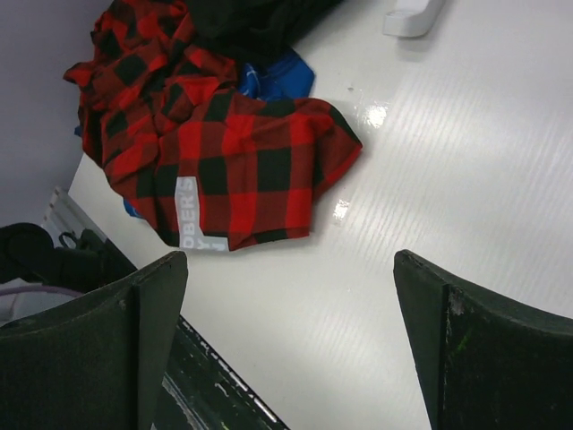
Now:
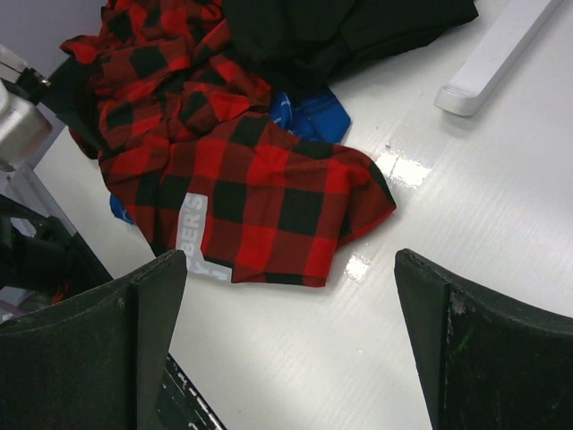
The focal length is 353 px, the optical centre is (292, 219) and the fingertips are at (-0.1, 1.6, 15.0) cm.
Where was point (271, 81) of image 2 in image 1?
[233, 56]
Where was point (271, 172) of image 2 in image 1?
[241, 139]
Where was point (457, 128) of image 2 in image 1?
[414, 52]
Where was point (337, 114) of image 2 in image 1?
[300, 71]
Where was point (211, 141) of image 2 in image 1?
[189, 124]
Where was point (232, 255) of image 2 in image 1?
[225, 225]
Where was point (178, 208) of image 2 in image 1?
[173, 193]
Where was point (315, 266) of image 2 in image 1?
[295, 217]
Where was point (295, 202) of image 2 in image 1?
[267, 162]
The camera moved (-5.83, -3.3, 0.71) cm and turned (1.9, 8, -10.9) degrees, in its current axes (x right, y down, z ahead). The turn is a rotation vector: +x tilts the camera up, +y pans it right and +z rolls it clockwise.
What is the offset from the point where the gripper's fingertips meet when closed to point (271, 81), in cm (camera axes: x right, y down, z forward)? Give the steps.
In image 1: (233, 56)
Lens distortion: small
Without the rotation = (233, 56) rotated by (-1.9, -8, 10.9) degrees = (214, 53)
Parallax in x = 214 - 271 = -57 px
Pixels from centre = 214 - 292 = -78 px
Depth = (focal length · move right - pixels from centre · move ahead) / parallax = (353 · (-5.83) - (-78) · 0.71) / (-57) = (-2057.99 - (-55.38)) / (-57) = -2002.61 / (-57) = 35.1 cm
Right of the camera = (x - centre x) · depth / focal length = (271 - 292) · 35.1 / 353 = -2.1 cm
Down from the camera = (y - centre y) · depth / focal length = (81 - 219) · 35.1 / 353 = -13.7 cm
From the fingertips = (right, down, depth) - fingertips = (-2.1, -13.7, 35.1) - (-0.1, 1.6, 15.0) = (-2.0, -15.3, 20.1) cm
If I closed now, would that point be between the fingertips? no
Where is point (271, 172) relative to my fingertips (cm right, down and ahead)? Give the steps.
In image 1: (241, 139)
Lens distortion: small
Without the rotation = (241, 139) rotated by (-1.9, -8, 10.9) degrees = (206, 136)
Parallax in x = 206 - 271 = -65 px
Pixels from centre = 206 - 292 = -86 px
Depth = (focal length · move right - pixels from centre · move ahead) / parallax = (353 · (-5.83) - (-86) · 0.71) / (-65) = (-2057.99 - (-61.06)) / (-65) = -1996.93 / (-65) = 30.7 cm
Right of the camera = (x - centre x) · depth / focal length = (271 - 292) · 30.7 / 353 = -1.8 cm
Down from the camera = (y - centre y) · depth / focal length = (172 - 219) · 30.7 / 353 = -4.1 cm
From the fingertips = (right, down, depth) - fingertips = (-1.8, -4.1, 30.7) - (-0.1, 1.6, 15.0) = (-1.7, -5.7, 15.7) cm
If I closed now, would that point be between the fingertips? no
